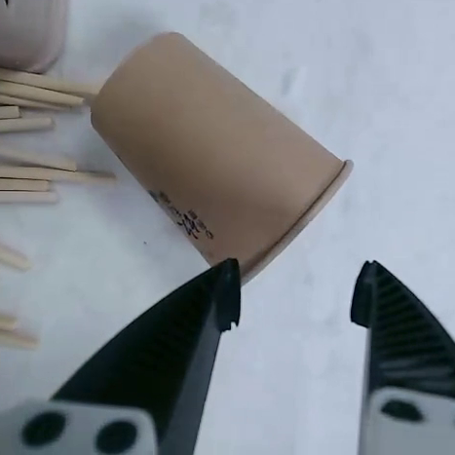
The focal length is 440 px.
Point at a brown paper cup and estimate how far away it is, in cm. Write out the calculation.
Location: (235, 172)
Endpoints: (106, 82), (301, 228)
Apparent span = sqrt((301 - 106)^2 + (228 - 82)^2) = 244 px
Physical span ≈ 8.4 cm
Depth = focal length * physical span / apparent span = 440 * 8.4 / 244 = 15.1 cm
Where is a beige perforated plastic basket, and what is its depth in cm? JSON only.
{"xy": [7, 26], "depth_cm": 16.2}
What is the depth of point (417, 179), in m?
0.223
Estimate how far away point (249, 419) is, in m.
0.241
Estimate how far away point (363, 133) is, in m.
0.217
